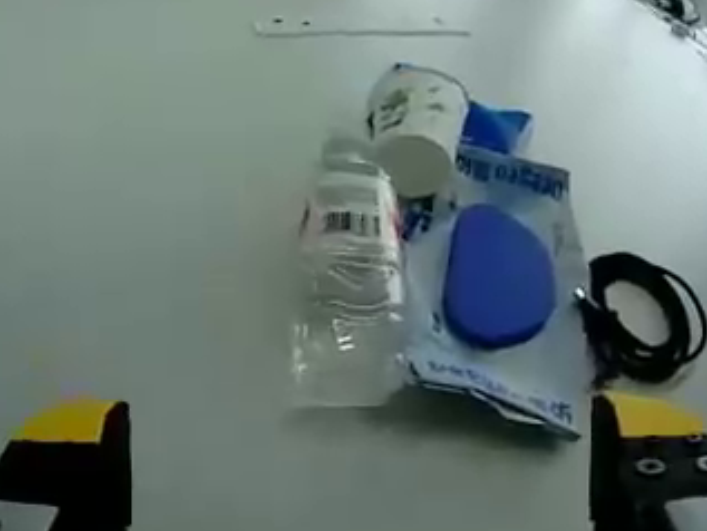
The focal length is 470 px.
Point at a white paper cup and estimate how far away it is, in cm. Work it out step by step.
Location: (418, 103)
Edges: (371, 122), (458, 142)
Size in the image = √((458 - 371)² + (142 - 122)²) = 89 px
Real size ≈ 6.0 cm
Distance from the camera = focal length · real size / size in the image = 470 · 6.0 / 89 = 31.7 cm
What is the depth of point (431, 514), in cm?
17.9
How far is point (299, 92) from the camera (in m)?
0.412
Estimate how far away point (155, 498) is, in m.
0.161
